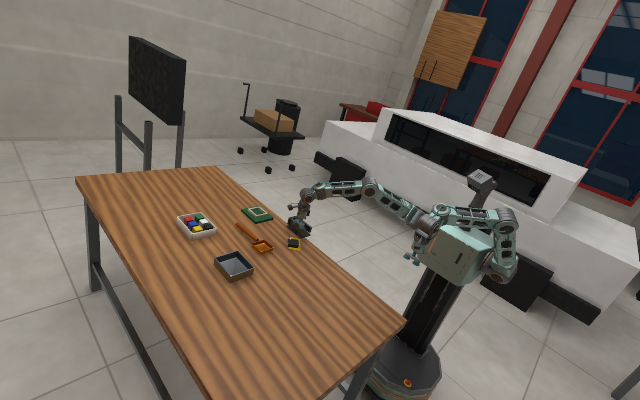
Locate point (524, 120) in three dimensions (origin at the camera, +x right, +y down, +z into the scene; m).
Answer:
(4.131, -1.606, 6.466)

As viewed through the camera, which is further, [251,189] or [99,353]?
[251,189]

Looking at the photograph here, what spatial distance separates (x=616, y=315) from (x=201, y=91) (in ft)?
20.617

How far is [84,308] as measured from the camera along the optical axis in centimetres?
208.2

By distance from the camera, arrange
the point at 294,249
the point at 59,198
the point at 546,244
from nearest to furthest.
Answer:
the point at 294,249 < the point at 59,198 < the point at 546,244

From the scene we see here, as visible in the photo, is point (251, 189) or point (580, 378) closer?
point (580, 378)

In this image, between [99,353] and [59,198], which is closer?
[99,353]

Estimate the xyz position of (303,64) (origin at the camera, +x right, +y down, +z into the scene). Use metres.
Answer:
(-0.317, -2.601, 6.146)

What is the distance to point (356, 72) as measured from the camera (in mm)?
7315

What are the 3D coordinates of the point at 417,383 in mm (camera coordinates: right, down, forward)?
(589, 1108, 1933)

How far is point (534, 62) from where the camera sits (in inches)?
238.32

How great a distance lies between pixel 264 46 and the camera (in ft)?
17.684

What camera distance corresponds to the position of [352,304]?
1.520 meters

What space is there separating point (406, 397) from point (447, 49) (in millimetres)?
7077

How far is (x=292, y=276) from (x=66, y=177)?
10.274 feet

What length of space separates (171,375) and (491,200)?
3352mm

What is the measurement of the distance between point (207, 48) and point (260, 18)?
1030 millimetres

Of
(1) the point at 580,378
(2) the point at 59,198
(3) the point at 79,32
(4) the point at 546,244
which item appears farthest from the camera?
(3) the point at 79,32

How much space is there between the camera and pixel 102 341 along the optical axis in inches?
75.67

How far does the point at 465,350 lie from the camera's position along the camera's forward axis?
263.6cm

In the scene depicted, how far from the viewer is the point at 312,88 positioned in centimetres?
660.4

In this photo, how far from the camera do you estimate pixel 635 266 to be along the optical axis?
2.808m

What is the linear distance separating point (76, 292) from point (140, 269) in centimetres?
123.7
